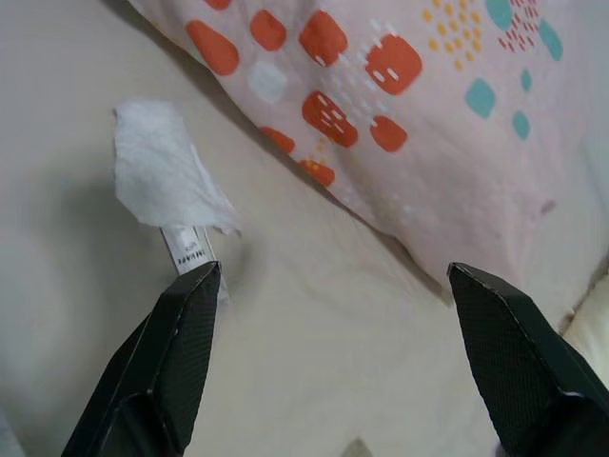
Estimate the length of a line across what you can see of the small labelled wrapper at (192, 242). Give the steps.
Real span ≈ 2.7 cm
Endpoints: (169, 252), (207, 237)
Apparent span = √((207 - 169)² + (252 - 237)²) = 41 px
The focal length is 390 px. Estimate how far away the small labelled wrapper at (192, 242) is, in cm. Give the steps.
Depth = focal length · real span / apparent span = 390 · 2.7 / 41 = 25.7 cm
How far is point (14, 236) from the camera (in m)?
0.221
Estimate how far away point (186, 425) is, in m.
0.080
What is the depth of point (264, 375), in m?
0.287
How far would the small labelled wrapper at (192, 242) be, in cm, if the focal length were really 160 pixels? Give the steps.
Depth = focal length · real span / apparent span = 160 · 2.7 / 41 = 10.5 cm
